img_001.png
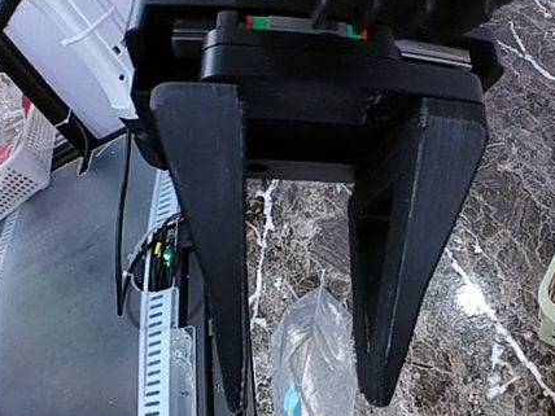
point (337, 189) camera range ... 18 inches
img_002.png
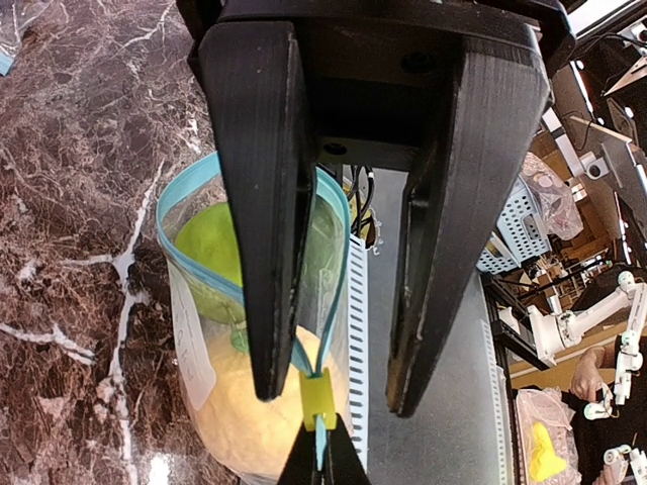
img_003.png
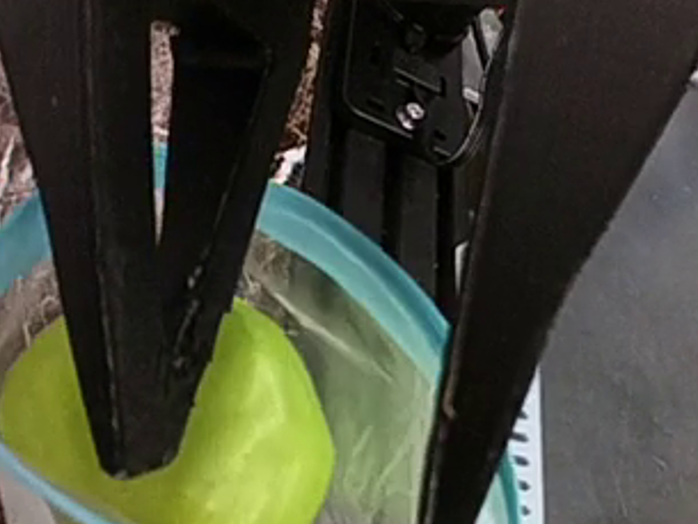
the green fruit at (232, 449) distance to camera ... 6 inches
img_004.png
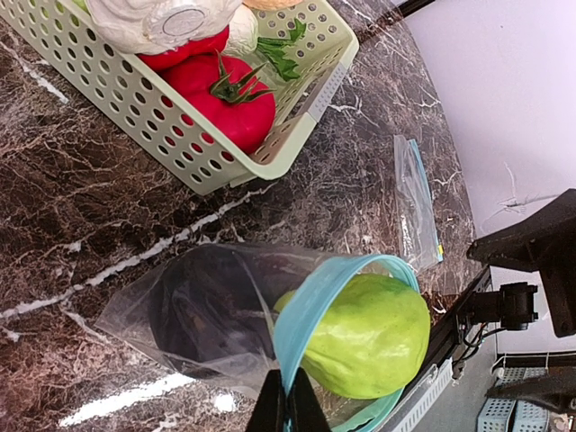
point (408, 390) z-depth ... 14 inches
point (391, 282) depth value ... 5 inches
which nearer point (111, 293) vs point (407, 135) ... point (111, 293)
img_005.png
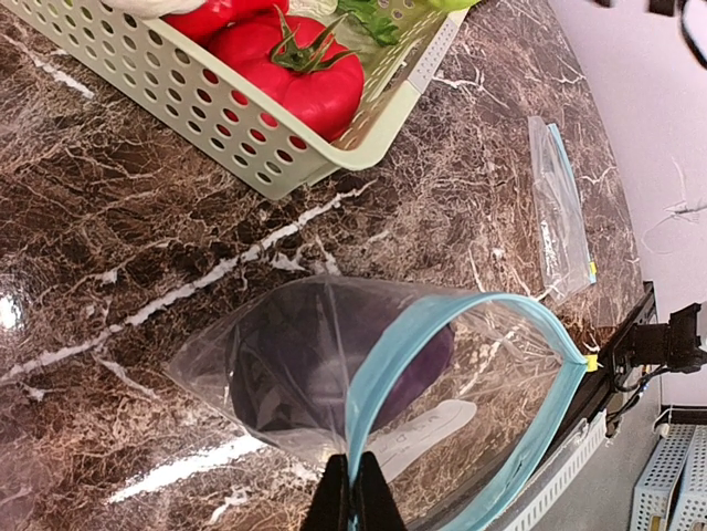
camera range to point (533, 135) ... 14 inches
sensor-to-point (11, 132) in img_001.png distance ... 26 inches
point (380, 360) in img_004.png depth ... 5 inches
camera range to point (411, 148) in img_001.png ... 4 inches
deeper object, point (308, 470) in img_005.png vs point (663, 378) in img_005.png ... point (663, 378) in img_005.png
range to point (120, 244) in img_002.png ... 8 inches
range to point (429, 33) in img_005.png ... 8 inches
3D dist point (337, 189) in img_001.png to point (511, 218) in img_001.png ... 7 inches
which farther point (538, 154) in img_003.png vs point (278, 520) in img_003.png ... point (278, 520) in img_003.png
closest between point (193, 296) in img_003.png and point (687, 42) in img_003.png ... point (687, 42) in img_003.png
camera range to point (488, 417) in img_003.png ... 3 inches
